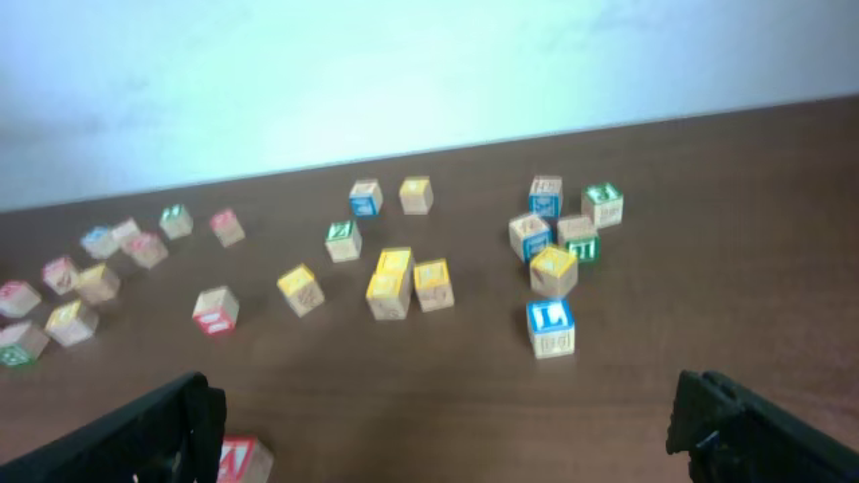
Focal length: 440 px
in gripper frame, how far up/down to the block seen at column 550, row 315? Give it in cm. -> Down: 11.9 centimetres
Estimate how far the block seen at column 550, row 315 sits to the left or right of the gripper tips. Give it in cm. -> Right: 9.4 centimetres
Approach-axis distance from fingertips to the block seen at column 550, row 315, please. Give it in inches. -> 8.1 inches
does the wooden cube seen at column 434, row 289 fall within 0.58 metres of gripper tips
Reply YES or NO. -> YES
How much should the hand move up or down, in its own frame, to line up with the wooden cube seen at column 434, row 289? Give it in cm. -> Down: 13.2 centimetres
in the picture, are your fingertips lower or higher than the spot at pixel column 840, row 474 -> Higher
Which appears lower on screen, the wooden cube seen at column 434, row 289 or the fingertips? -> The fingertips
